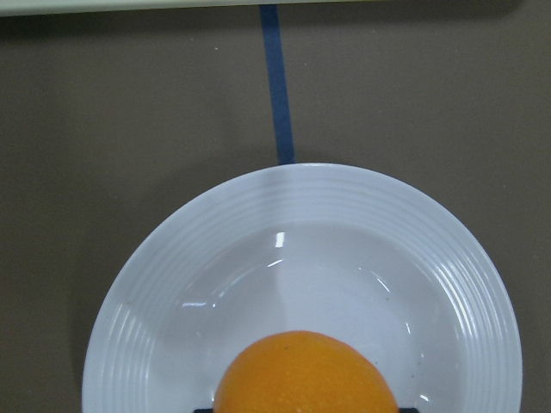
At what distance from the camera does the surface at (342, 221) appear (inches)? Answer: 8.1 inches
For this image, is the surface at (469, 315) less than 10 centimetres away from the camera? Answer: no
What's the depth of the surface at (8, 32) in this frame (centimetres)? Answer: 21.0 centimetres
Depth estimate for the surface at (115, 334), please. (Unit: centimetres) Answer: 18.6 centimetres
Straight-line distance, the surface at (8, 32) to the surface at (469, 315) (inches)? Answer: 11.2 inches
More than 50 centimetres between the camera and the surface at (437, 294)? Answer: no
